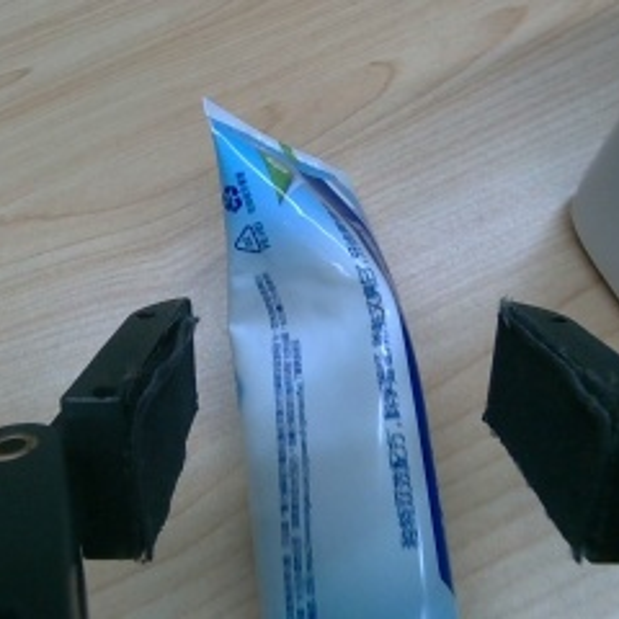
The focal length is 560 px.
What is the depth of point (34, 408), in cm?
16.0
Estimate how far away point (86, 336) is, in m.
0.166
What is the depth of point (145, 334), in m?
0.085
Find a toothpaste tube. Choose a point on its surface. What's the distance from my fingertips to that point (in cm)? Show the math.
Where the fingertips would meet: at (339, 347), depth ≈ 11.4 cm
Toothpaste tube: at (349, 548), depth ≈ 11.0 cm
Ahead = object depth - fingertip depth = 11.0 - 11.4 = -0.4 cm
Right of the fingertips ≈ 0.2 cm
Down from the fingertips ≈ 3.9 cm
Straight-line distance = √(ahead² + right² + down²) = √((-0.4)² + 0.2² + 3.9²) = 3.9 cm
